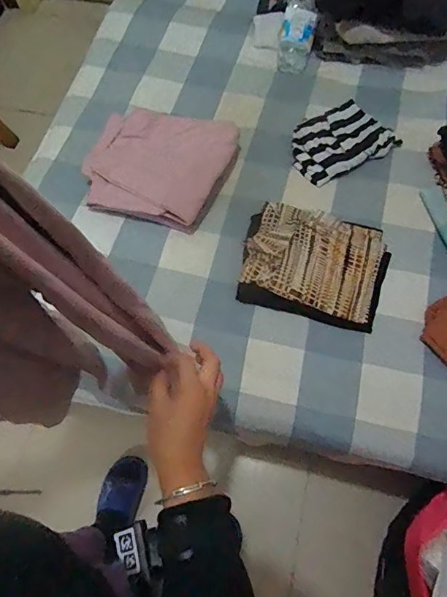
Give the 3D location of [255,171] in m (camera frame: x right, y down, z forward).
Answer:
(0.069, -0.274, 0.916)

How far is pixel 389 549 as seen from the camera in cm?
104.7

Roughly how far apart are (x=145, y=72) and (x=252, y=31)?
0.976ft

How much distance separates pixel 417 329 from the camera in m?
0.761

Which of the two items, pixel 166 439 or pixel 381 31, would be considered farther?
pixel 381 31

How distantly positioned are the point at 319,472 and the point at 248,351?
0.554 metres

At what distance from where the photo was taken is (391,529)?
1.085 m

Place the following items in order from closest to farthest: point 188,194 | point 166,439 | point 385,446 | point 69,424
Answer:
point 166,439, point 385,446, point 188,194, point 69,424

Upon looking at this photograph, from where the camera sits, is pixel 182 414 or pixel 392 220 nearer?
pixel 182 414

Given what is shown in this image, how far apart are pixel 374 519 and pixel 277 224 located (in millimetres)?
810

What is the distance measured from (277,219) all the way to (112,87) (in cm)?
54.9

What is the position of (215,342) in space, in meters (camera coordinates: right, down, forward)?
(-0.015, 0.079, 0.786)

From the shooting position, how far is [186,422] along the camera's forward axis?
0.451 meters

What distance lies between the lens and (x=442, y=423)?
0.724 metres

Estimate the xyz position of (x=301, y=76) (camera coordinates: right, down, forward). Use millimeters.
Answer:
(189, -538, 1023)

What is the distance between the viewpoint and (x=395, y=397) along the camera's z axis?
0.742 meters

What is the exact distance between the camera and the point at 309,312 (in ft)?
2.564

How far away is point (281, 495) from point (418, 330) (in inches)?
25.22

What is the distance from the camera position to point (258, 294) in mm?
789

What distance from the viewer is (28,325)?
1.409ft

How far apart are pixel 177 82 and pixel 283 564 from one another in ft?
4.031

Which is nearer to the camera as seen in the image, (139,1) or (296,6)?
(296,6)

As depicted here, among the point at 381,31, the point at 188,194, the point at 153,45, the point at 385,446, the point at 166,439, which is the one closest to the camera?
the point at 166,439
